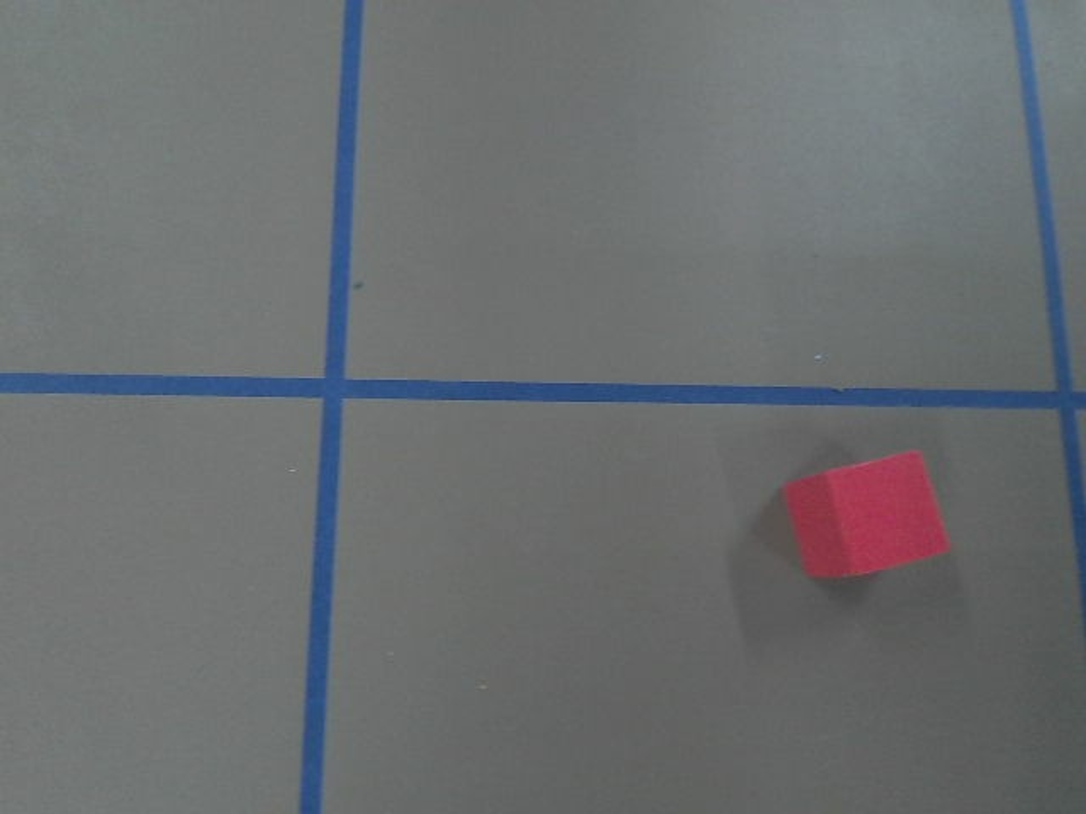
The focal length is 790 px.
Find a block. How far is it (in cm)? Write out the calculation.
Pixel: (866, 518)
Edge pixels: (796, 535), (936, 498)
Apparent size = √((936 − 796)² + (535 − 498)²) = 145 px
Real size ≈ 6.8 cm
Depth = focal length × real size / apparent size = 790 × 6.8 / 145 = 37.0 cm
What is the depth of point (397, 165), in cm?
42.8
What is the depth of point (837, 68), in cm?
46.5
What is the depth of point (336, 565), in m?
0.39
